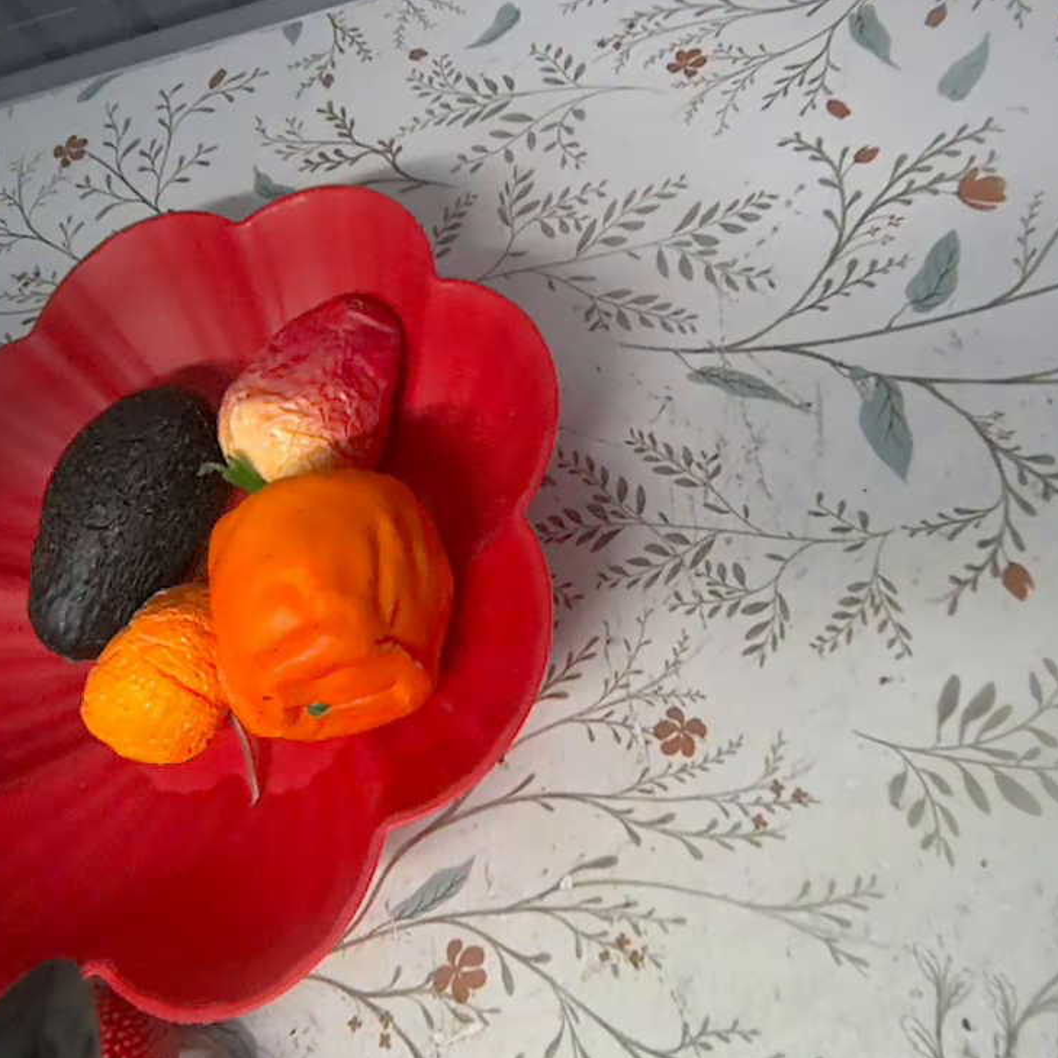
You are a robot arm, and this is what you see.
If this image had been mistakenly mirrored left-to-right, on which side of the dark avocado would the larger orange fruit near (330, 565) appear, right or left?
a: right b: left
b
In a horizontally flipped copy of this image, which side of the dark avocado would the larger orange fruit near (330, 565) be on, right or left?
a: left b: right
a
